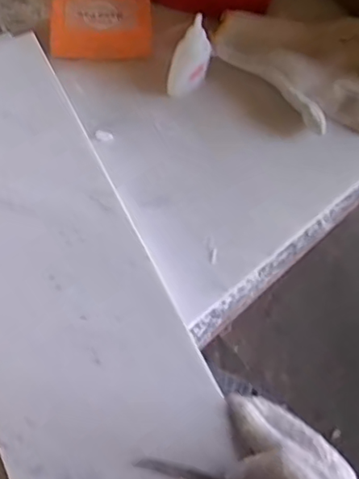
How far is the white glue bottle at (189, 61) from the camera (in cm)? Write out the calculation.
Edges: (201, 15), (176, 98)
Physical span ~ 7.3 cm
Span in pixels = sqrt((201 - 176)**2 + (98 - 15)**2) = 87 px
Focal length ~ 570 px
Depth = focal length * physical span / span in pixels = 570 * 7.3 / 87 = 47.8 cm
